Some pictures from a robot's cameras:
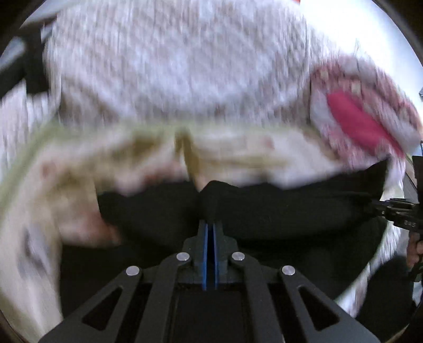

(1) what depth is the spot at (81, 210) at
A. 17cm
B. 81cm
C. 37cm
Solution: A.
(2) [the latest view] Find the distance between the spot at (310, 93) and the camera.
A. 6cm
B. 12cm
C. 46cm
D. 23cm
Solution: C.
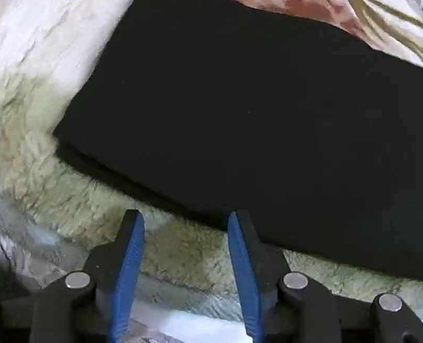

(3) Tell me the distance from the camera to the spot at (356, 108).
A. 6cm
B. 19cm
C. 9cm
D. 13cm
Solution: B.
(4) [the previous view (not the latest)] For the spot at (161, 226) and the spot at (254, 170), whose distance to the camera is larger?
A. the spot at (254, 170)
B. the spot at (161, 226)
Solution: A.
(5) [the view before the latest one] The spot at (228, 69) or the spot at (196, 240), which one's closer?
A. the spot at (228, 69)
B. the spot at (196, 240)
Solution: B.
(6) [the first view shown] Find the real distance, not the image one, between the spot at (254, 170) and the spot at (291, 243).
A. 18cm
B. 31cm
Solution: A.
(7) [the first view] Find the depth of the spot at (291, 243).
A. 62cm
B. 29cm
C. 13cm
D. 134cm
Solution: C.
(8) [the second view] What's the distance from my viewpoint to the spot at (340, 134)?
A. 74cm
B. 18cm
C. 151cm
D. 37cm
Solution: B.
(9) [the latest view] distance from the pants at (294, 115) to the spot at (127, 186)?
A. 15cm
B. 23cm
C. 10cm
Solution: C.
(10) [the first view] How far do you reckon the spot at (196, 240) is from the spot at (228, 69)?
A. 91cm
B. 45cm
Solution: B.
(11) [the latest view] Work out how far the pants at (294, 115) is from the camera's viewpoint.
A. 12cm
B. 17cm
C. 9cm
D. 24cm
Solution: B.
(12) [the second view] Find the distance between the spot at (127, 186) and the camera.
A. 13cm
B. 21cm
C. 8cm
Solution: A.
